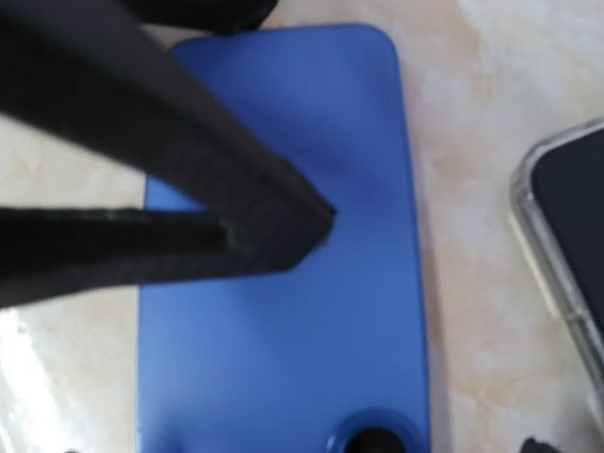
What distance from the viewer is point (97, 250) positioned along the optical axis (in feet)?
0.223

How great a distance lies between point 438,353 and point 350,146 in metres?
0.057

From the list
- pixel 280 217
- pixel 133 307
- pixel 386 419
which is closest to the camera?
pixel 280 217

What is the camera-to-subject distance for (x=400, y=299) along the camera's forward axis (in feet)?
0.370

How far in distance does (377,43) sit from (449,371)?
91mm

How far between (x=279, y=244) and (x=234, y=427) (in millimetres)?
57

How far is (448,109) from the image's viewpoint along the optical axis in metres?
0.131

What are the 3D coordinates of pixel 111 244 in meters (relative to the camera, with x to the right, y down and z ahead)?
(-0.028, 0.003, 0.069)

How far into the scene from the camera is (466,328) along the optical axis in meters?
0.116

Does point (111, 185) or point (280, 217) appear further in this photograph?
point (111, 185)

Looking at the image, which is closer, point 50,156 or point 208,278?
point 208,278

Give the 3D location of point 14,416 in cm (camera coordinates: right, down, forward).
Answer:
(-8.1, 5.4, 12.1)

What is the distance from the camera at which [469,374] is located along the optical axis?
11.3 centimetres

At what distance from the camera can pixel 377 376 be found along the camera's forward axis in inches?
4.28

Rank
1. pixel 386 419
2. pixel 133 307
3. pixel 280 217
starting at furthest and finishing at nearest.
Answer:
pixel 133 307 → pixel 386 419 → pixel 280 217

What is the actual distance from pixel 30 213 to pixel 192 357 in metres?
0.060

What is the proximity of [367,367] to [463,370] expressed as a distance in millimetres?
25

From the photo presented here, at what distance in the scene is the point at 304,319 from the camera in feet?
0.374

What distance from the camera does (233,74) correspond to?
13.4 cm

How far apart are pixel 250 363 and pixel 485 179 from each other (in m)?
0.078

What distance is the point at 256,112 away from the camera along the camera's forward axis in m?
0.130

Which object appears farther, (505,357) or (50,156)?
(50,156)

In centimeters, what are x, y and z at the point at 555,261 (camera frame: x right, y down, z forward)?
(6.4, 0.9, 11.0)
